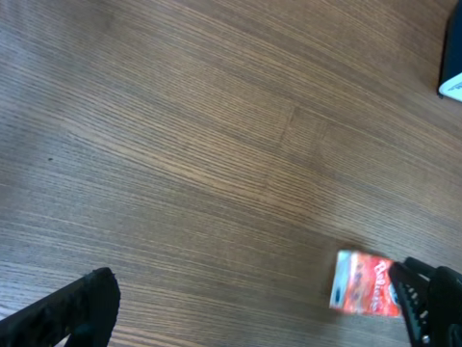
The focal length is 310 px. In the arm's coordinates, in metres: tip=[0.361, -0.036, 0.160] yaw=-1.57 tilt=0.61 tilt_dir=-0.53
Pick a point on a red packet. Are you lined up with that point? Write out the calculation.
Red packet: pixel (363, 295)
Spot straight below the gripper: (203, 226)
Gap right in the image ≈ 0.147 m
Gap up in the image ≈ -0.067 m
Image right, in the arm's axes = (cos(yaw), sin(yaw)) = (cos(-1.57), sin(-1.57)) = (0.001, -1.000)
Image up, in the arm's axes = (-sin(yaw), cos(yaw)) = (1.000, 0.001)
Move = gap right · image right + gap up · image up = 0.147 · (0.001, -1.000) + (-0.067) · (1.000, 0.001) = (-0.067, -0.147) m
New position = tip + move = (0.361, -0.036) + (-0.067, -0.147) = (0.294, -0.183) m
Length of the move = √((-0.067)² + (-0.147)²) = 0.162 m
Lined up (within 0.02 m)? 0.162 ≥ 0.02, so no
